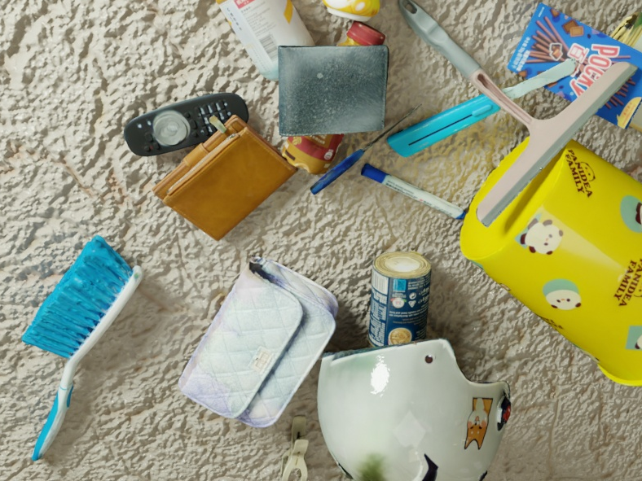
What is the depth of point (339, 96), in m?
0.788
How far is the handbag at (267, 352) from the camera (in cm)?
92.2
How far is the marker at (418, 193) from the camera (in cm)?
92.6
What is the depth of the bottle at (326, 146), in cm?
84.1
